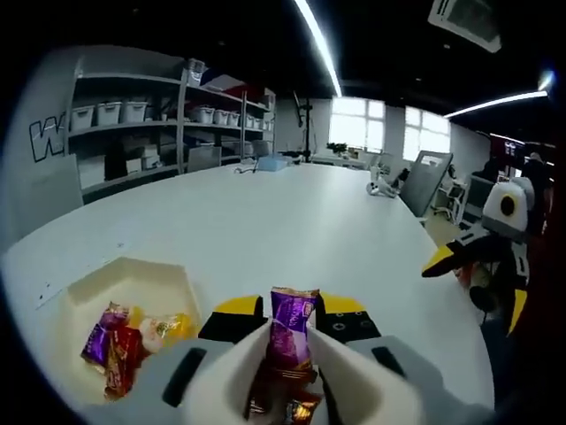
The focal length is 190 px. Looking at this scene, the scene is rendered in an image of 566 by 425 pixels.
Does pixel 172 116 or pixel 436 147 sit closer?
pixel 172 116

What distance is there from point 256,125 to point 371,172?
3.15 meters

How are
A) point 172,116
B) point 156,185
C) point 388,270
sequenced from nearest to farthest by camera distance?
point 388,270
point 156,185
point 172,116

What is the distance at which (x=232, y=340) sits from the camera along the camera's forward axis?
0.199 ft

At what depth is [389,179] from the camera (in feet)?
15.73

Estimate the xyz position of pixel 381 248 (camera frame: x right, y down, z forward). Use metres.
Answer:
(0.175, 0.065, 0.313)

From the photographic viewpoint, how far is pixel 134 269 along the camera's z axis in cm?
17.5

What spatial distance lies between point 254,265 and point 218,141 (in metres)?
3.48

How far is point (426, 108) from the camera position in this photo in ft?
11.99

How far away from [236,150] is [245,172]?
2.81 m

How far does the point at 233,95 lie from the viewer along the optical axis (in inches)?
129.73

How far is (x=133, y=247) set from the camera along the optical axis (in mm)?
259

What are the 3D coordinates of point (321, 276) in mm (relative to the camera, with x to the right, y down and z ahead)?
(46, 85, 241)

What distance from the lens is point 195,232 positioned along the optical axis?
343 millimetres

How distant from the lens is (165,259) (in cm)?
24.5

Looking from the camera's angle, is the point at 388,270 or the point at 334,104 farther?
the point at 334,104

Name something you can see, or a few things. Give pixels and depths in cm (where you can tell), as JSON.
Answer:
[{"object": "white table", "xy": [293, 222], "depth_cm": 41.2}, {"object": "cream container", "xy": [80, 288]}, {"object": "purple-wrapped candy", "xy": [293, 329], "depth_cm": 9.2}]

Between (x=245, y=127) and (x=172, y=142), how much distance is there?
142.7 cm
